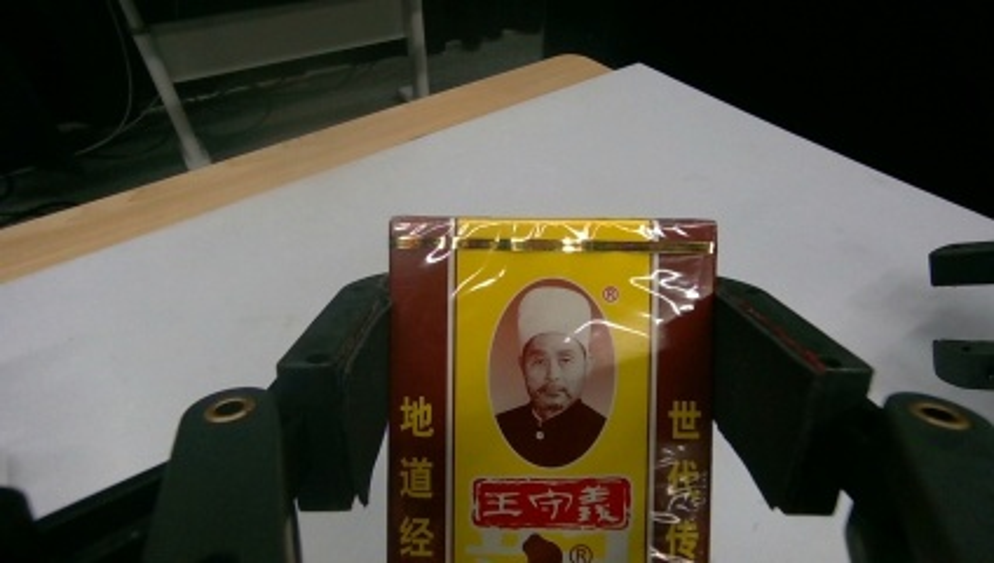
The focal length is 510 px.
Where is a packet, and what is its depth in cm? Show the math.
Location: (549, 463)
Opposite edges: (393, 389), (712, 392)
Span in the image = sqrt((712 - 393)^2 + (392 - 389)^2) = 319 px
Actual span: about 5.2 cm
Depth = focal length * actual span / span in the image = 510 * 5.2 / 319 = 8.3 cm
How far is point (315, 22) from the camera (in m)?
1.40
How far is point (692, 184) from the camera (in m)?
0.37
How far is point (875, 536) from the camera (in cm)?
5.9
